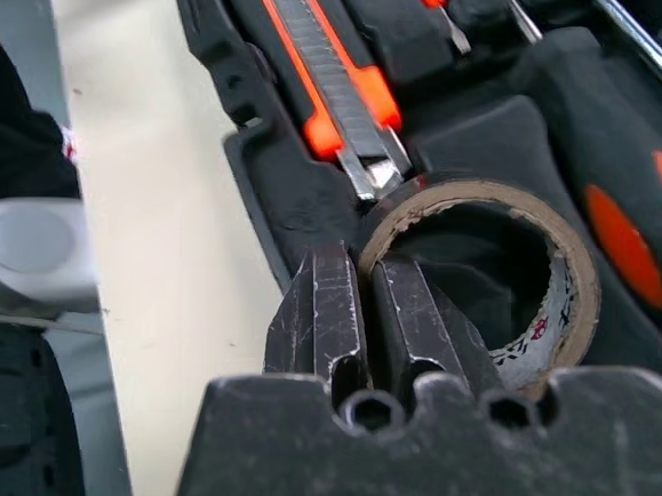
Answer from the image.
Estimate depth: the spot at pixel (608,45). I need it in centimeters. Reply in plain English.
I'd say 12.8 cm.
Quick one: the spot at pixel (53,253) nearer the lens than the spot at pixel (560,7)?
No.
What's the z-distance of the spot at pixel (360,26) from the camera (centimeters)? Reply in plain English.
That's 13.8 cm.
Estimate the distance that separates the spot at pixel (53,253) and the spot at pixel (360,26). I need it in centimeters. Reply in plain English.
Roughly 31.7 cm.
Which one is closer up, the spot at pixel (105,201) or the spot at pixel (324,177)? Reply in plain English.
The spot at pixel (324,177) sits closer.
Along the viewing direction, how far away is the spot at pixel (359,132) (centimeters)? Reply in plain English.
12.4 cm, roughly.
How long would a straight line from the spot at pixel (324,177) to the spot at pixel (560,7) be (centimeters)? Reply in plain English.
8.8 cm
